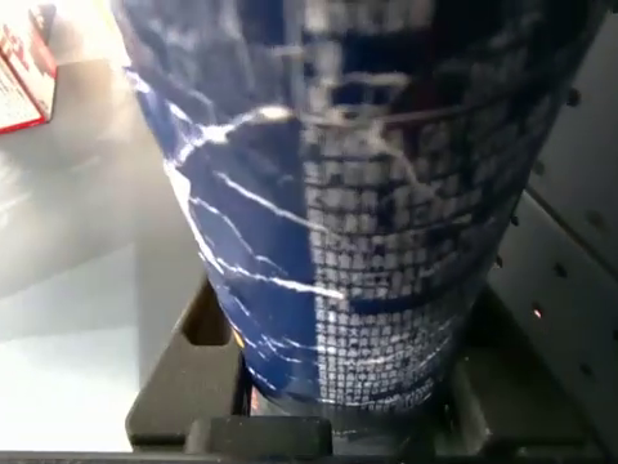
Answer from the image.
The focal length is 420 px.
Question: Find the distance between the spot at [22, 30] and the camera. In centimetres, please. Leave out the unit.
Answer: 31.7

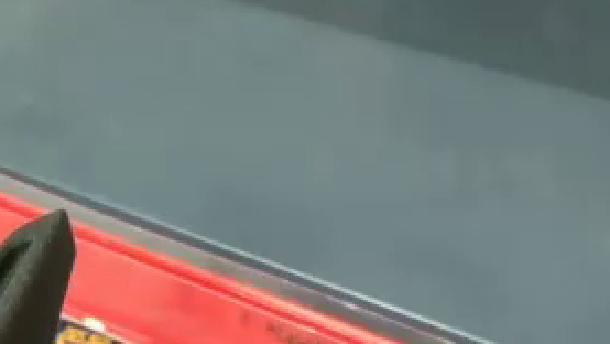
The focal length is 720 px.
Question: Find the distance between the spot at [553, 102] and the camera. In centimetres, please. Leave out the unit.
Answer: 33.7

